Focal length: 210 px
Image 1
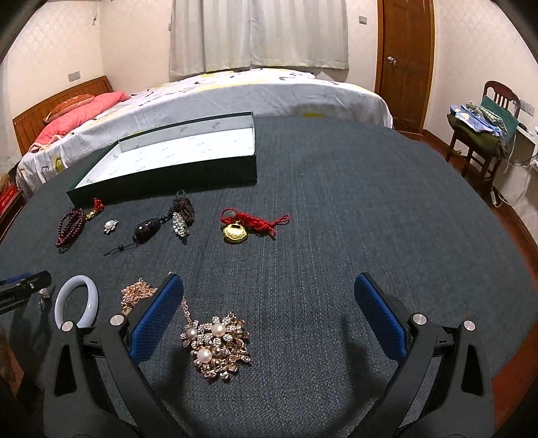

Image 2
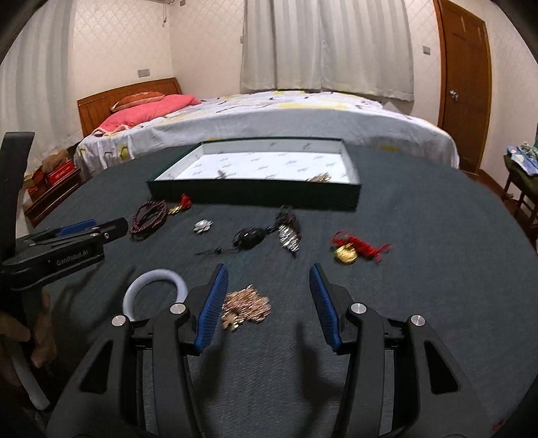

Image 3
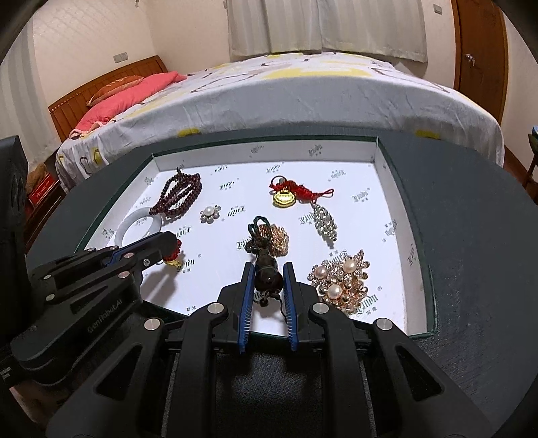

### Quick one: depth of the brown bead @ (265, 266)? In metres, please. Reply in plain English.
The camera is 0.12 m from the brown bead @ (265, 266).

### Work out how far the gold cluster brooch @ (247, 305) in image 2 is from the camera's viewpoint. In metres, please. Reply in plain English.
The camera is 0.15 m from the gold cluster brooch @ (247, 305) in image 2.

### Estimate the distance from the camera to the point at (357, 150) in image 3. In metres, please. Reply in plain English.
0.22 m from the camera.

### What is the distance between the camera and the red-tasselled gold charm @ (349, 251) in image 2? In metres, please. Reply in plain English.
0.19 m.

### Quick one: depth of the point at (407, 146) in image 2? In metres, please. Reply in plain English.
About 0.51 m.

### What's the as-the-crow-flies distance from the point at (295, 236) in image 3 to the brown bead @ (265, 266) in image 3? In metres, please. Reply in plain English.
About 0.06 m.

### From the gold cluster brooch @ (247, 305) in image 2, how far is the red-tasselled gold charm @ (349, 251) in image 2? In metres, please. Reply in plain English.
About 0.11 m, straight-line.

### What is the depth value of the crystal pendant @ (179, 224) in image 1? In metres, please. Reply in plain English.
That's 0.19 m.

